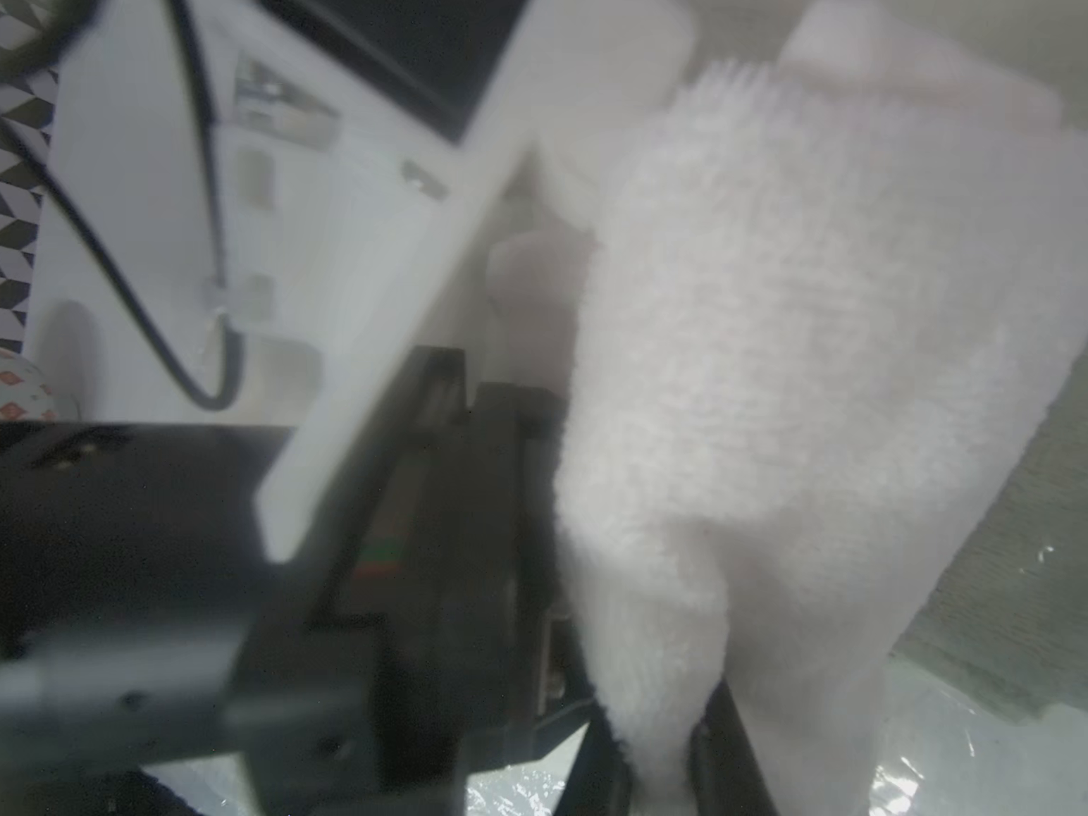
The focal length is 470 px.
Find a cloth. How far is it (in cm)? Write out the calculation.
Position in the image: (860, 256)
Endpoints: (620, 738), (930, 102)
Apparent size = sqrt((930 - 620)**2 + (738 - 102)**2) = 708 px
Actual size ~ 8.1 cm
Distance = focal length * actual size / apparent size = 470 * 8.1 / 708 = 5.4 cm
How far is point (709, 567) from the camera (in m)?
0.066
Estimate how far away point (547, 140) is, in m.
0.062
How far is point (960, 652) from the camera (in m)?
0.134
